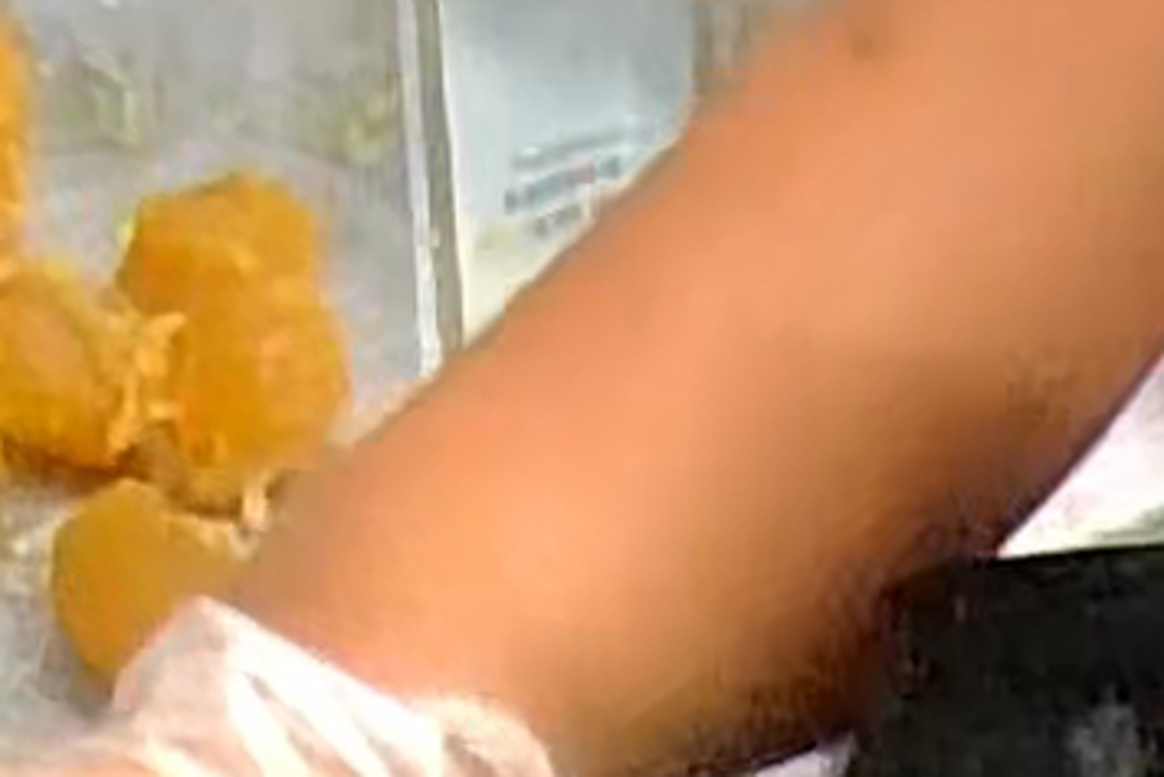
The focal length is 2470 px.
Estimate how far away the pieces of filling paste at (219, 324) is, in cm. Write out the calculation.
Edges: (203, 182), (256, 506)
Physical span ~ 8.4 cm
Apparent span = sqrt((256 - 203)**2 + (506 - 182)**2) = 328 px
Depth = focal length * physical span / apparent span = 2470 * 8.4 / 328 = 63.3 cm
